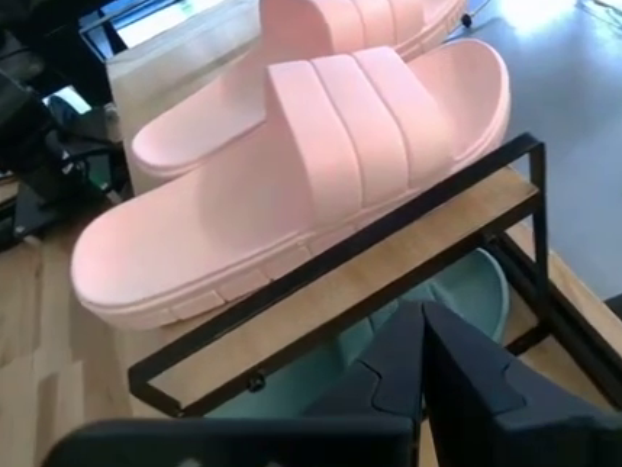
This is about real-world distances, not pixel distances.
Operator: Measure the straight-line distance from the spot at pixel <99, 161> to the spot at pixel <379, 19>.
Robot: The spot at pixel <99, 161> and the spot at pixel <379, 19> sit about 45.6 cm from each other.
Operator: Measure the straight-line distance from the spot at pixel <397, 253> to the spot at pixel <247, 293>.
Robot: The spot at pixel <397, 253> and the spot at pixel <247, 293> sit about 7.4 cm from each other.
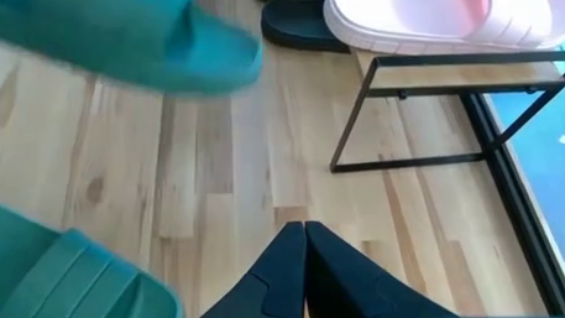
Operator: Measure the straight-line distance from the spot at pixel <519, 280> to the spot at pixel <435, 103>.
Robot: The spot at pixel <519, 280> and the spot at pixel <435, 103> sit about 24.5 cm from each other.
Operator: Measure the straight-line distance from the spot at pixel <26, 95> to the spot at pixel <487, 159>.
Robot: The spot at pixel <26, 95> and the spot at pixel <487, 159> sit about 58.5 cm from each other.
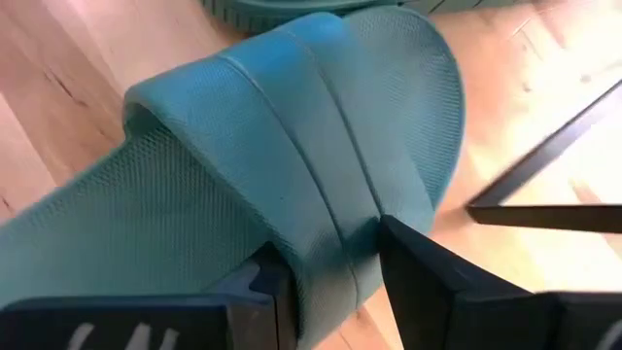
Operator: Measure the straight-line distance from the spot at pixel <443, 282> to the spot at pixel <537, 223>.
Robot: The spot at pixel <443, 282> and the spot at pixel <537, 223> sit about 9.2 cm from each other.
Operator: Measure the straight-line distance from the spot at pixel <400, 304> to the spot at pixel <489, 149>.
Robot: The spot at pixel <400, 304> and the spot at pixel <489, 149> sit about 11.7 cm from each other.
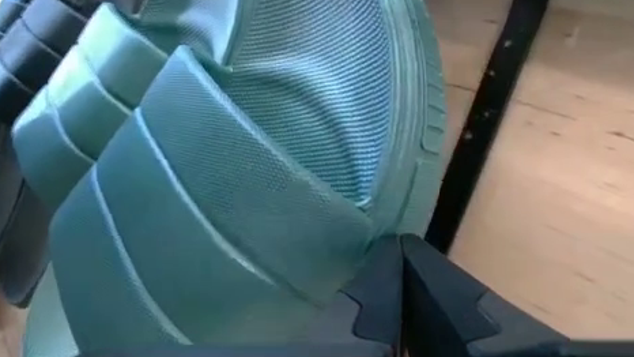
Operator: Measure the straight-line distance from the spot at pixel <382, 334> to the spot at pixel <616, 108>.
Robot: The spot at pixel <382, 334> and the spot at pixel <616, 108> sit about 7.9 cm from each other.
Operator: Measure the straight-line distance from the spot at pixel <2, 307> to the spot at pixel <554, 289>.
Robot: The spot at pixel <2, 307> and the spot at pixel <554, 289> sit about 49.3 cm from each other.
